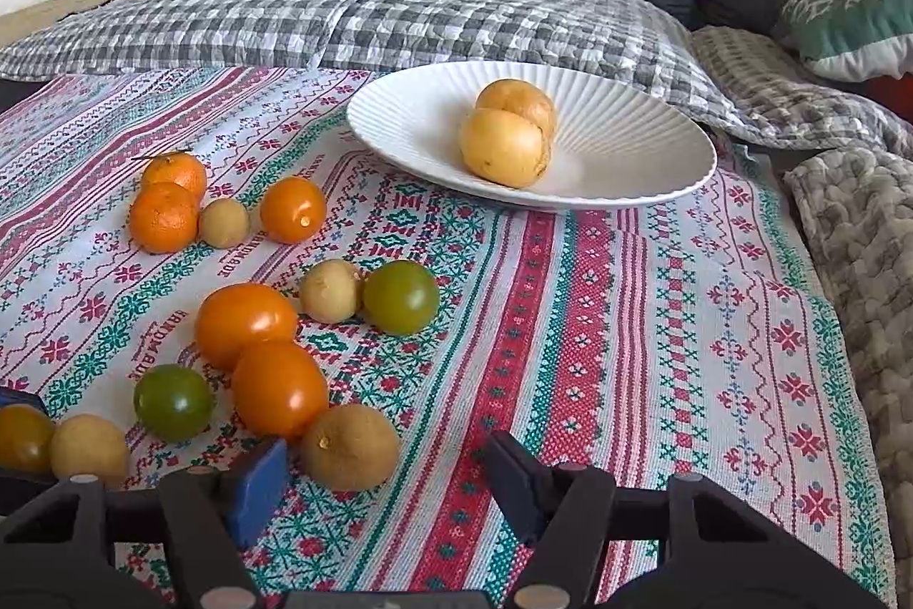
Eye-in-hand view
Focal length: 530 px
If the gripper drifted off the brownish-gold fruit at [501, 147] and ended up over the brownish round fruit at [350, 450], which way did it drift, left or right? left
If this image were shown on a transparent display and viewed from its front, is the brownish-gold fruit at [501, 147] to the right or left of the brownish round fruit at [350, 450]? right
Were the photo printed and hung upside down on a wall, which of the brownish round fruit at [350, 450] or the brownish-gold fruit at [501, 147] would be seen nearer the ceiling? the brownish round fruit
